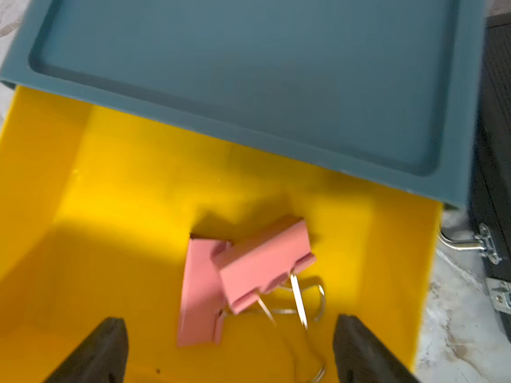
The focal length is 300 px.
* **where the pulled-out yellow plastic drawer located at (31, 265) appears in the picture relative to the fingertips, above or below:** above
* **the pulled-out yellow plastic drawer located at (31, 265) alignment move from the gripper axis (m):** left by 0.114; down by 0.037
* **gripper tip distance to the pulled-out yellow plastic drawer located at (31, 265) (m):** 0.135
